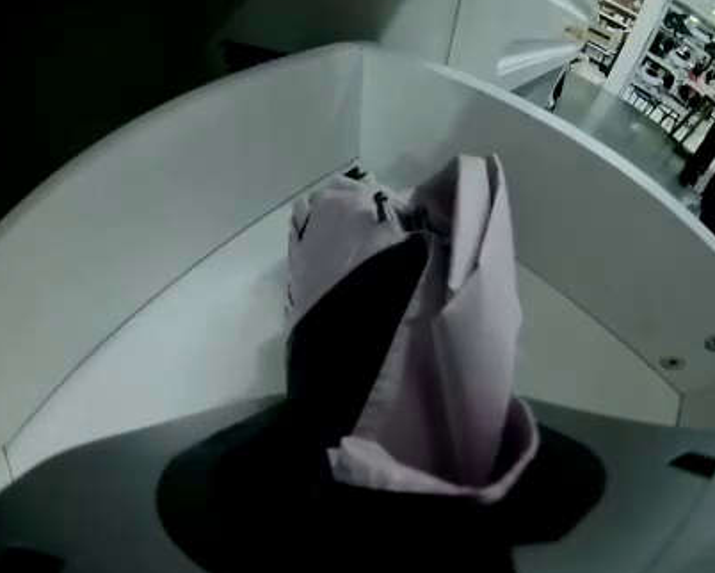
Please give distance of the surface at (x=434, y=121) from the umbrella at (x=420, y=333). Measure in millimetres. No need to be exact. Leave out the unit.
113
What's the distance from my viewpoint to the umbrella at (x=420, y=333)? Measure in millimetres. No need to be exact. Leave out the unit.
77
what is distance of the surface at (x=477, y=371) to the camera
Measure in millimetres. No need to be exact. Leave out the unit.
71
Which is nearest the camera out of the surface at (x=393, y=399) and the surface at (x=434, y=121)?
surface at (x=393, y=399)
